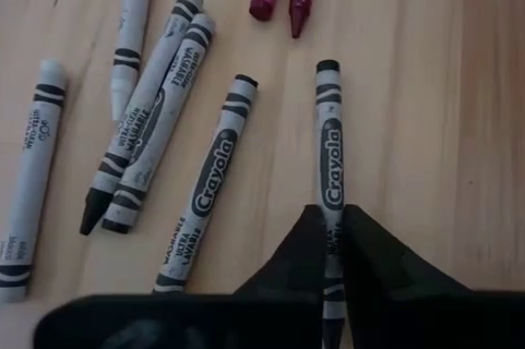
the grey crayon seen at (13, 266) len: 6.6 centimetres
